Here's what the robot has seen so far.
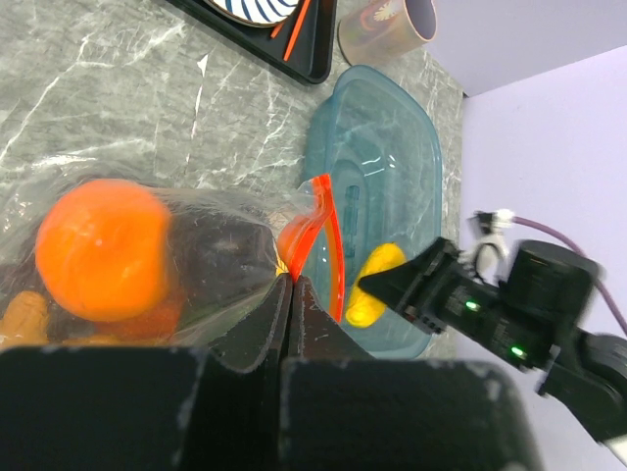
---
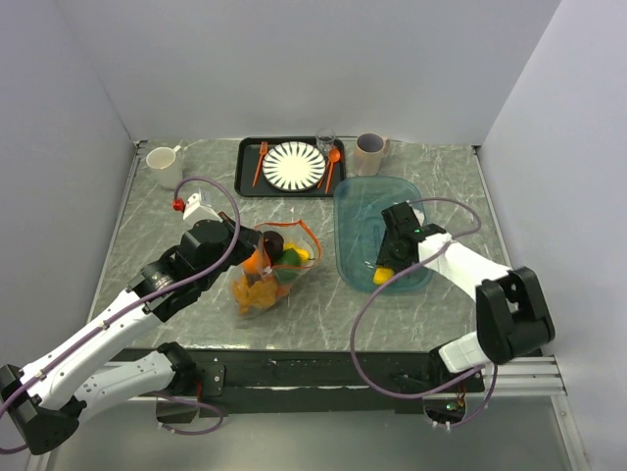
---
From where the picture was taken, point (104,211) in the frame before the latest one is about 23 centimetres away.
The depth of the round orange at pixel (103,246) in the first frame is 22 centimetres.
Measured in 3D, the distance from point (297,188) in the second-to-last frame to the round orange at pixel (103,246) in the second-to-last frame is 29 centimetres.
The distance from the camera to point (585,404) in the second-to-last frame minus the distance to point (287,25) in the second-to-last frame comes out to -19 centimetres.
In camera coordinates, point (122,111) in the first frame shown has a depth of 34 centimetres.
